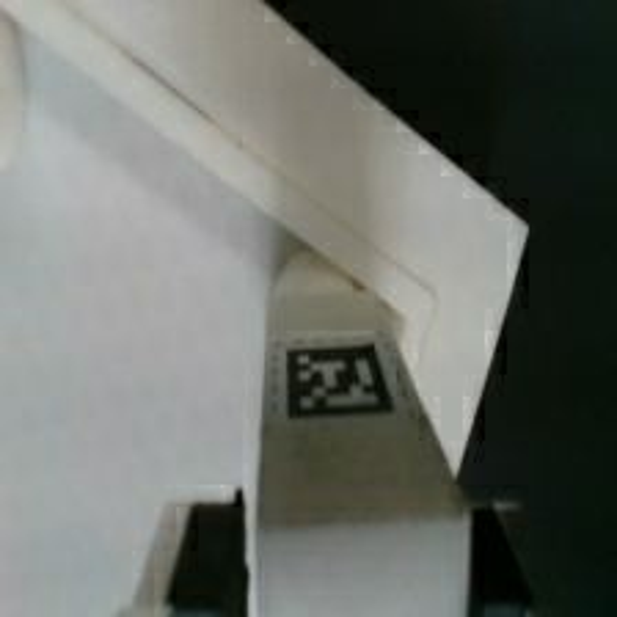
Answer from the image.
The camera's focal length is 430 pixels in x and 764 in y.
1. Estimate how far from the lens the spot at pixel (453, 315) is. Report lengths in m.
0.131 m
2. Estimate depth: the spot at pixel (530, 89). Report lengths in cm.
14.9 cm
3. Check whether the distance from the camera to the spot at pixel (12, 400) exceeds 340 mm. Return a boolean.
false
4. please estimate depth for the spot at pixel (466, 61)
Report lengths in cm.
14.6 cm
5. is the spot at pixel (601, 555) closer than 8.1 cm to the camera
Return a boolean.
false
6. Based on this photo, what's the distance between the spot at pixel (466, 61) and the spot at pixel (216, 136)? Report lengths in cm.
8.5 cm
